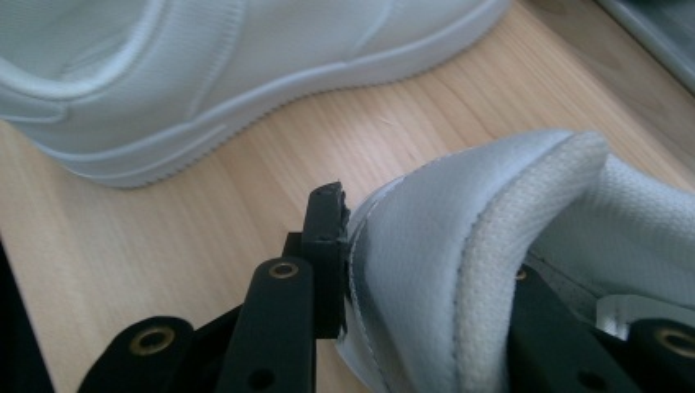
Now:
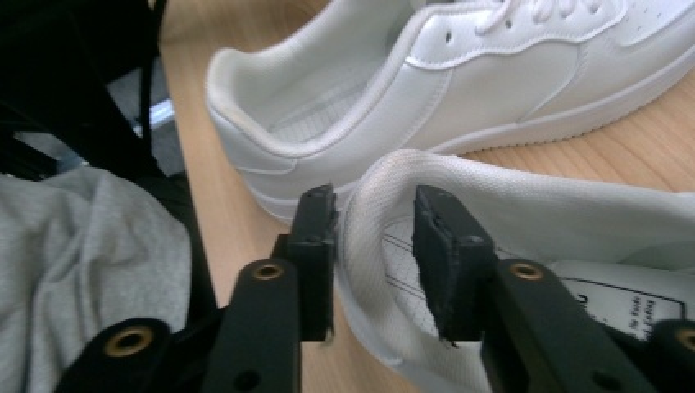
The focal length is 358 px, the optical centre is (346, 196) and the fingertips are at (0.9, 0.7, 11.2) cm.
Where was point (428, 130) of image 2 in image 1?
[239, 67]
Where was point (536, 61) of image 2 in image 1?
out of view
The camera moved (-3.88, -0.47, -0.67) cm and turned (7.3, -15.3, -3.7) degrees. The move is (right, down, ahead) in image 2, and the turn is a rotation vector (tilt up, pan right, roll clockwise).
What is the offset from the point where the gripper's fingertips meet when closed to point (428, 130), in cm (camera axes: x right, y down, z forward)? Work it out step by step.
In image 1: (239, 67)
Lens distortion: small
With the camera's turn undone = (239, 67) rotated by (-7.3, 15.3, 3.7) degrees = (346, 117)
Parallax in x = 346 - 428 = -82 px
Pixels from centre = 346 - 346 = 0 px
Depth = (focal length * move right - pixels from centre * move ahead) / parallax = (358 * (-3.88) - 0 * (-0.67)) / (-82) = (-1389.04 - 0) / (-82) = -1389.04 / (-82) = 16.9 cm
Right of the camera = (x - centre x) * depth / focal length = (428 - 346) * 16.9 / 358 = 3.9 cm
Down from the camera = (y - centre y) * depth / focal length = (130 - 196) * 16.9 / 358 = -3.1 cm
From the fingertips = (right, down, depth) - fingertips = (3.9, -3.1, 16.9) - (0.9, 0.7, 11.2) = (3.0, -3.8, 5.7) cm
Is that point where the fingertips would close? no
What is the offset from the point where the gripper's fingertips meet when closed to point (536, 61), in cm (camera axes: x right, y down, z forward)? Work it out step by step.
In image 1: out of view, so can't triangulate
Depth by eye: about 15.7 cm
Right of the camera = (x - centre x) * depth / focal length = (536 - 346) * 15.7 / 358 = 8.3 cm
Down from the camera = (y - centre y) * depth / focal length = (61 - 196) * 15.7 / 358 = -5.9 cm
From the fingertips = (right, down, depth) - fingertips = (8.3, -5.9, 15.7) - (0.9, 0.7, 11.2) = (7.4, -6.6, 4.5) cm
Is that point where the fingertips would close? no
